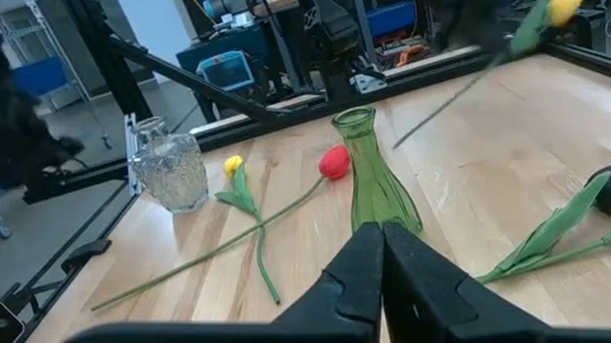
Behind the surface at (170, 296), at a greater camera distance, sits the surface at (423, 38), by 3005 mm.
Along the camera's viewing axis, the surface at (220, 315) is 363 mm out.
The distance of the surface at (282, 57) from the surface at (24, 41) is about 2683 mm.
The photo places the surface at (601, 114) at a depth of 436 mm.
